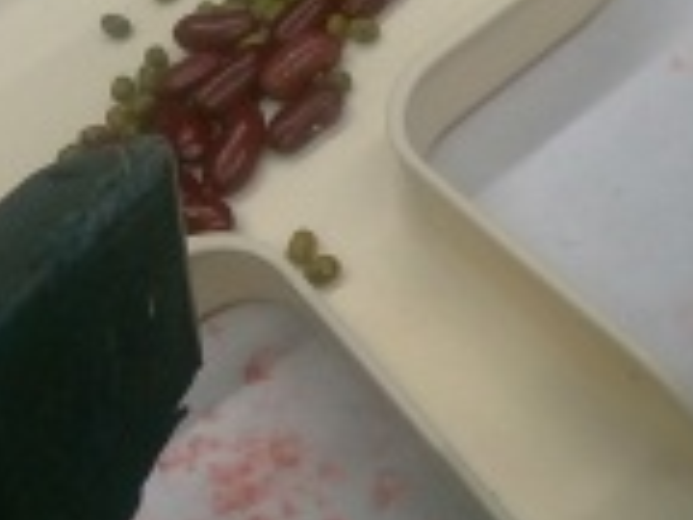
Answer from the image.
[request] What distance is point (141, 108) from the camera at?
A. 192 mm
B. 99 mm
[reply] A. 192 mm
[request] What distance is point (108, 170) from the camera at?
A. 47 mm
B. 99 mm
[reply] B. 99 mm
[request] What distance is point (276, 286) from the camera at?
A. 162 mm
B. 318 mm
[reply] A. 162 mm
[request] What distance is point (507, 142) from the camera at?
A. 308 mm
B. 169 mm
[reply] B. 169 mm
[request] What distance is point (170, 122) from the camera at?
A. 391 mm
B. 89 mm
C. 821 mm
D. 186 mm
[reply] D. 186 mm
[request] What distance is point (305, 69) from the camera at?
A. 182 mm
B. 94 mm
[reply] A. 182 mm
